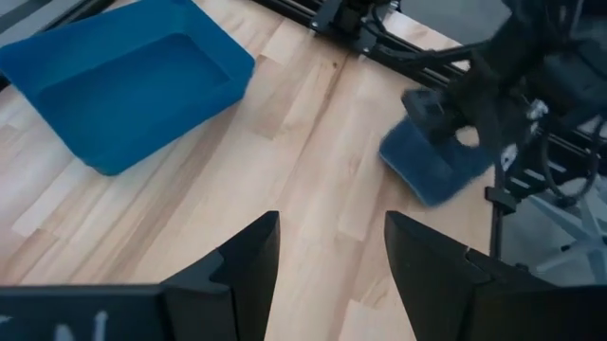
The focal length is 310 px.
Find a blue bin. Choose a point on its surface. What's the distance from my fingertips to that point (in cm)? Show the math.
Where the fingertips would meet: pixel (334, 227), depth ≈ 11.0 cm
Blue bin: pixel (124, 80), depth ≈ 44.7 cm
Forward = object depth - fingertip depth = 44.7 - 11.0 = 33.7 cm
Right of the fingertips ≈ -27.6 cm
Down from the fingertips ≈ -15.5 cm
Distance = √(forward² + right² + down²) = √(33.7² + (-27.6)² + (-15.5)²) = 46.2 cm
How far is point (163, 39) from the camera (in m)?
0.496
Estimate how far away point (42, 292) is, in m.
0.036
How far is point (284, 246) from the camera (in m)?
0.404
